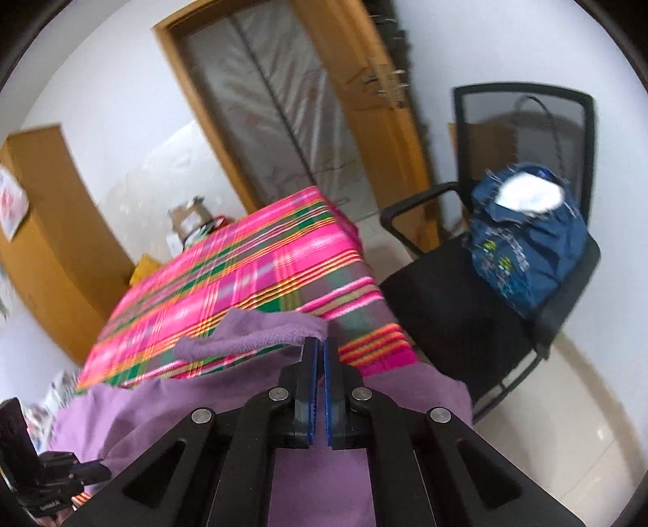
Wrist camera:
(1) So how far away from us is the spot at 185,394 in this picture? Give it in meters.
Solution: 0.219 meters
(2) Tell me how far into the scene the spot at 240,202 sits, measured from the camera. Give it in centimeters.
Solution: 141.8 centimeters
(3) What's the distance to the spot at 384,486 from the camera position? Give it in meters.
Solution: 0.042 meters
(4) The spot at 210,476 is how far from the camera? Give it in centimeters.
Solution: 4.8 centimeters
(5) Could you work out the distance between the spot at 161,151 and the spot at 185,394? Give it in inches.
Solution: 59.2 inches
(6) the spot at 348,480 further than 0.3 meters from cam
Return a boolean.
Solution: false
